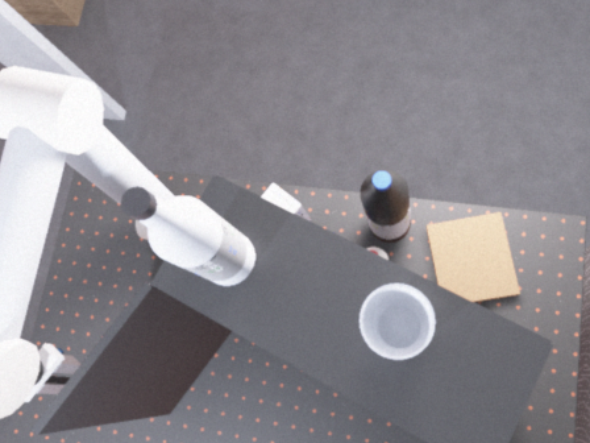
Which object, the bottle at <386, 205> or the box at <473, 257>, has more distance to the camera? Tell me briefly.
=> Looks like the box.
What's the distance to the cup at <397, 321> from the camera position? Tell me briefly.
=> Roughly 2.7ft from the viewpoint.
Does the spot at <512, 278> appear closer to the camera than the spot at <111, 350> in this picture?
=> nope
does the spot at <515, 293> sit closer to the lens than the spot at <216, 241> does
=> nope
